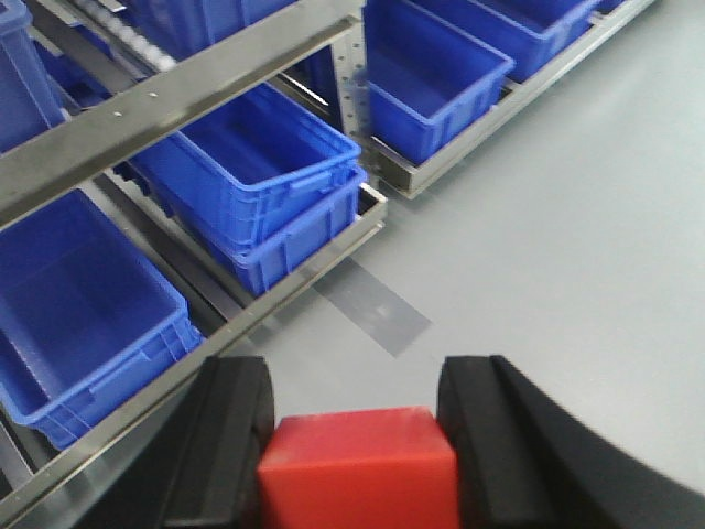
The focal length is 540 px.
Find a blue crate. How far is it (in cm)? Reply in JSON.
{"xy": [436, 77], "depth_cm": 150.3}
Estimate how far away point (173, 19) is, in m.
0.963
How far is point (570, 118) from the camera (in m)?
1.552
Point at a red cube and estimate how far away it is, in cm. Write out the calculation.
Pixel: (378, 468)
Edge pixels: (259, 468), (456, 468)
Span in pixels = 456 - 259 = 197 px
Real span: about 3.4 cm
Depth = focal length * real span / span in pixels = 540 * 3.4 / 197 = 9.3 cm
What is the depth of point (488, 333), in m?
1.158
